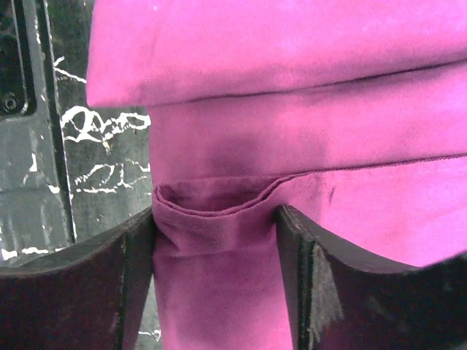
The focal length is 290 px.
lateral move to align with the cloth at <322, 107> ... Right by 52 millimeters
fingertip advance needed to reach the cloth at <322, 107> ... 34 millimeters
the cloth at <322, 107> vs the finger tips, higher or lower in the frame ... Higher
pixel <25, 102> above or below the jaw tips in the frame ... Above
